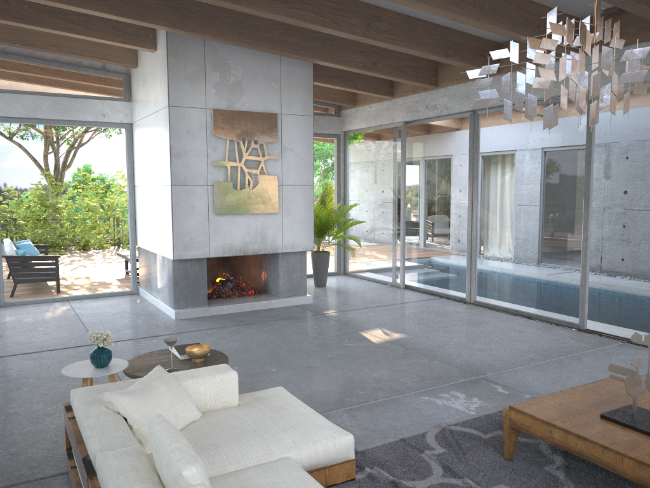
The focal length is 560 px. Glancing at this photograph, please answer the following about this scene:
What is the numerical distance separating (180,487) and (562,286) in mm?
5889

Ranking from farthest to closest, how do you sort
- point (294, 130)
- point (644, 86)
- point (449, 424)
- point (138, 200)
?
point (138, 200) > point (294, 130) > point (449, 424) > point (644, 86)

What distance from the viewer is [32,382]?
487cm

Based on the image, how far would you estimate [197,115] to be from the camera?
7.13 meters

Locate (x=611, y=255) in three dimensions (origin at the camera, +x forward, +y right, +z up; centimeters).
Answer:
(1064, 542, -21)

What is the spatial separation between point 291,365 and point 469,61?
435cm

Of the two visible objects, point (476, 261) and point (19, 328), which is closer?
point (19, 328)

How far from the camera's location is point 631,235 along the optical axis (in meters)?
10.3

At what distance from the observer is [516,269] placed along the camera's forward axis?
7412 millimetres

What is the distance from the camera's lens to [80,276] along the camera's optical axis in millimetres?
8590

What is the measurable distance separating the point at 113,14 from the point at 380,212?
5.35 meters

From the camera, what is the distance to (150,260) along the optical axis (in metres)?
8.27

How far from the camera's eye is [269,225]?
7755 mm

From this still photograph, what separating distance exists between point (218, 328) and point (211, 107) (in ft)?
9.20

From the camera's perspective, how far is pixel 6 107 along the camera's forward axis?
25.8ft

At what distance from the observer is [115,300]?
8.48 m

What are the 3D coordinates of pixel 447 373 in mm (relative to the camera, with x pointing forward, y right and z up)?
(5057, 1098, -1166)

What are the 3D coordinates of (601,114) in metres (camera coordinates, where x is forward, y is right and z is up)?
(10.67, 5.24, 2.45)

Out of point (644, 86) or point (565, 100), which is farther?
point (644, 86)

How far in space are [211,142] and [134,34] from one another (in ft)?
5.38

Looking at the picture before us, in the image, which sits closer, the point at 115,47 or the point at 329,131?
the point at 115,47

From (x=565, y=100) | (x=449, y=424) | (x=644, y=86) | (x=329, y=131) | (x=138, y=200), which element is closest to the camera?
(x=565, y=100)

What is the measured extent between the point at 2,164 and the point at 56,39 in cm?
191
